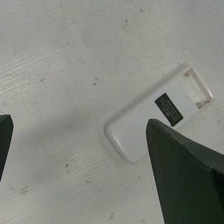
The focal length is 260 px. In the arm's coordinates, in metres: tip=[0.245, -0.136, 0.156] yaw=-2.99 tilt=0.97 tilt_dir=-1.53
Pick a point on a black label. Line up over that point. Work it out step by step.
Black label: pixel (167, 109)
Where the gripper would land: (63, 118)
Error right in the image ≈ 0.116 m
Error up in the image ≈ 0.012 m
Image right, in the arm's axes = (cos(yaw), sin(yaw)) = (cos(-2.99), sin(-2.99)) = (-0.989, -0.151)
Image up, in the arm's axes = (-sin(yaw), cos(yaw)) = (0.151, -0.989)
Move = error right · image right + error up · image up = 0.116 · (-0.989, -0.151) + 0.012 · (0.151, -0.989) = (-0.113, -0.029) m
New position = tip + move = (0.245, -0.136) + (-0.113, -0.029) = (0.132, -0.165) m
Length of the move = √((-0.113)² + (-0.029)²) = 0.117 m
Lined up before moving (within 0.02 m)? 0.117 ≥ 0.02, so no
